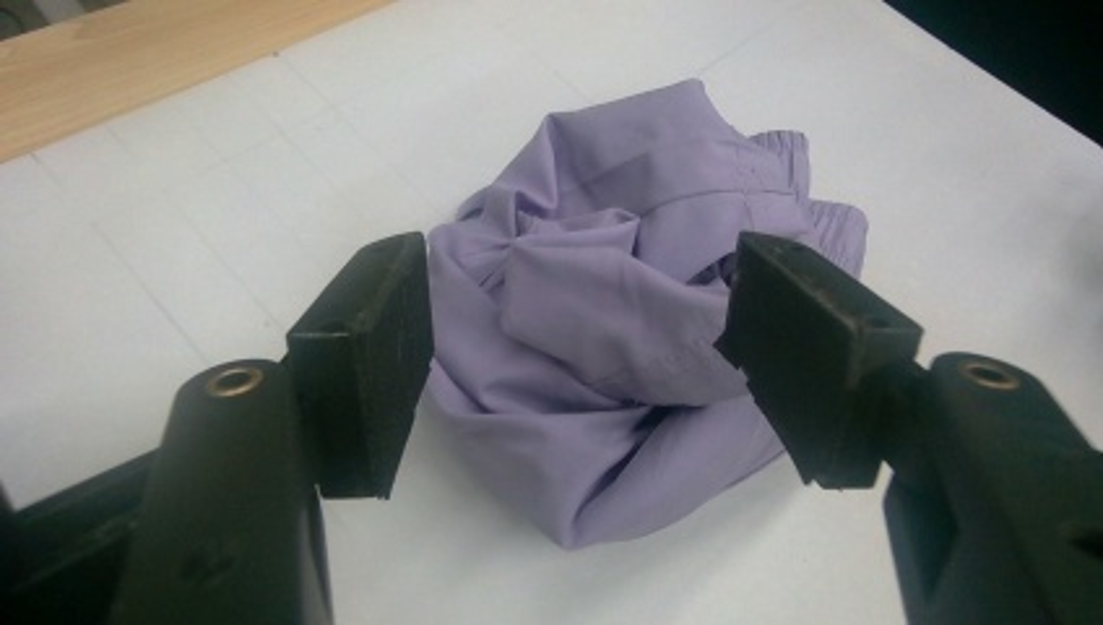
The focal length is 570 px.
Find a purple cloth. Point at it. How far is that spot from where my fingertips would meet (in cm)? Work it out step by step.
Where the fingertips would meet: pixel (577, 288), depth ≈ 10.8 cm
Purple cloth: pixel (591, 402), depth ≈ 18.7 cm
Ahead = object depth − fingertip depth = 18.7 − 10.8 = 7.9 cm
Right of the fingertips ≈ 0.8 cm
Down from the fingertips ≈ 3.4 cm
Straight-line distance = √(ahead² + right² + down²) = √(7.9² + 0.8² + 3.4²) = 8.6 cm
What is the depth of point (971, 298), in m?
0.31
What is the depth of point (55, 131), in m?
0.28
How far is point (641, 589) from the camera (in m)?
0.21
